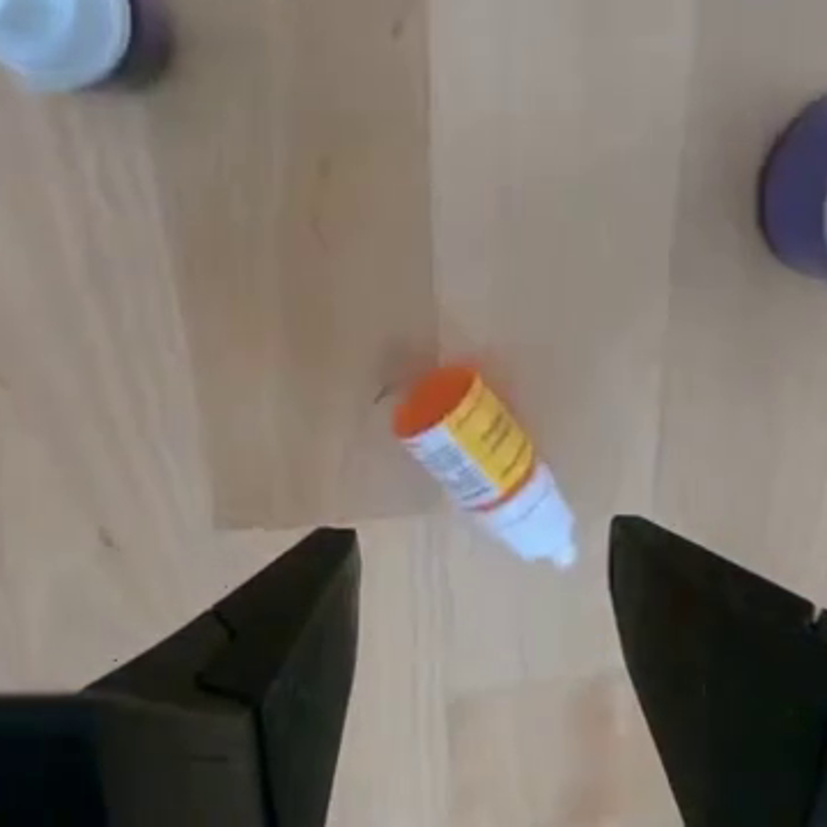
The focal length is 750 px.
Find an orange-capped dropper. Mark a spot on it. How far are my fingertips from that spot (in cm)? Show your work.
Where the fingertips would meet: pixel (489, 545), depth ~ 10.9 cm
Orange-capped dropper: pixel (481, 462), depth ~ 13.4 cm
Ahead = object depth - fingertip depth = 13.4 - 10.9 = 2.5 cm
Right of the fingertips ~ 0.1 cm
Down from the fingertips ~ -1.0 cm
Straight-line distance = sqrt(ahead**2 + right**2 + down**2) = sqrt(2.5**2 + 0.1**2 + (-1.0)**2) = 2.7 cm
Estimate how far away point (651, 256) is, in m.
0.139
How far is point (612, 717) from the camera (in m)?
0.181
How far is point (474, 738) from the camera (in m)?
0.179
